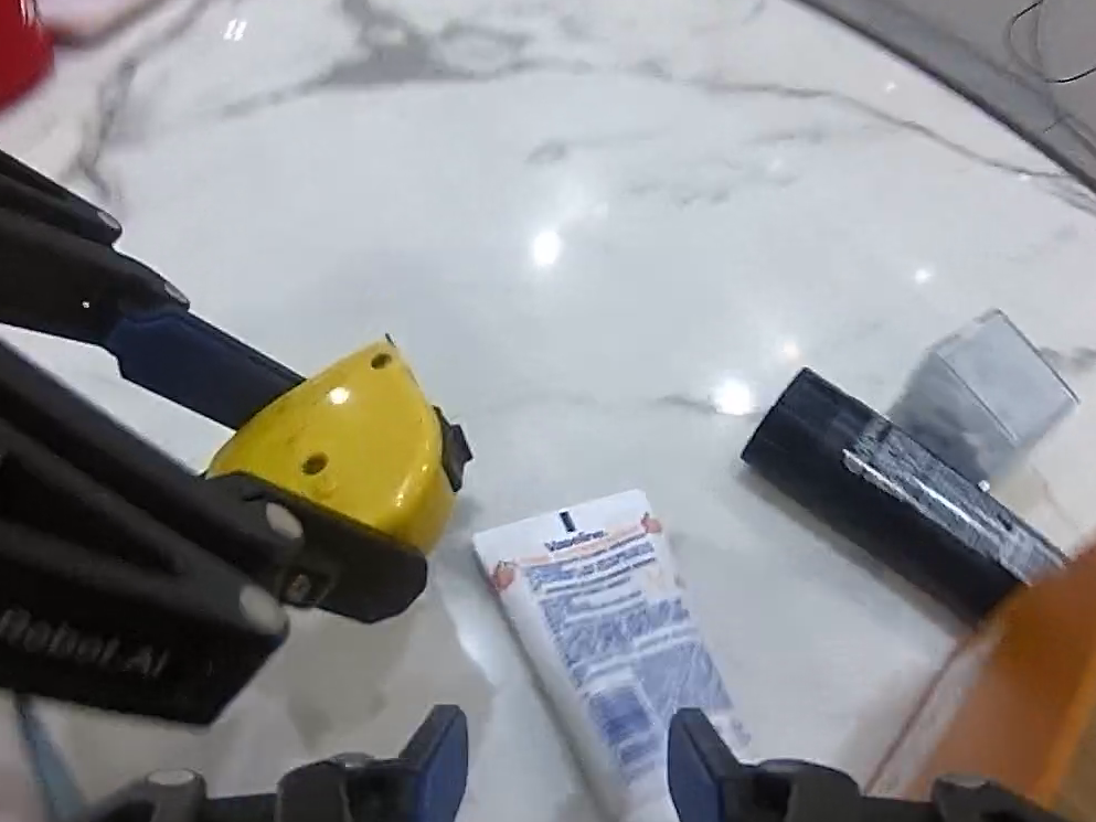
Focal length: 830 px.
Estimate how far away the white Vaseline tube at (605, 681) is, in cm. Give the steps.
Physical size: about 5.0 cm
Edges: (554, 707), (700, 635)
Apparent size = sqrt((700 - 554)^2 + (707 - 635)^2) = 163 px
Distance = focal length * physical size / apparent size = 830 * 5.0 / 163 = 25.5 cm
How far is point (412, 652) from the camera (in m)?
0.243
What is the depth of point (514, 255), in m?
0.325
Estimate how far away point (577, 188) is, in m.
0.350
